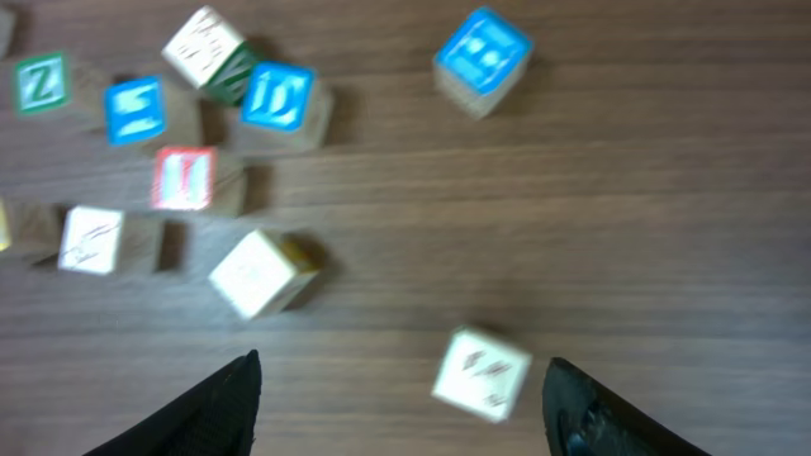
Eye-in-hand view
Q: What 3D move, in the hand's own frame, puts the fingertips on the cream top cube at (x=198, y=50)?
A: Left 4.1 inches, up 2.6 inches, forward 5.9 inches.
Q: What 3D move, in the hand's own frame, puts the fingertips on the blue-printed cube at (x=288, y=99)?
A: Left 2.1 inches, up 1.8 inches, forward 5.0 inches.
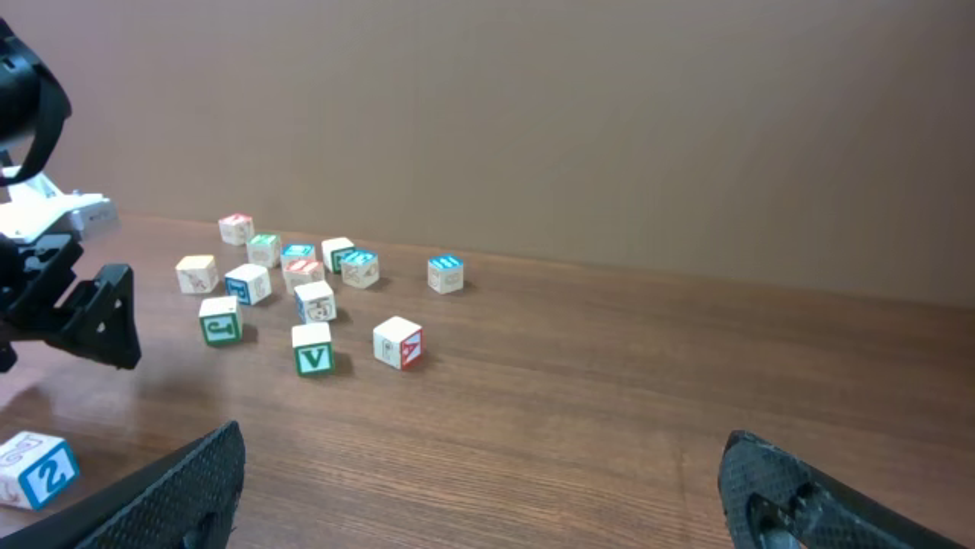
Q: What 3D move, in the hand's own frame, puts the fingertips on the blue-printed cube at (x=38, y=465)?
A: Left 9.8 inches, down 5.6 inches, forward 5.2 inches.
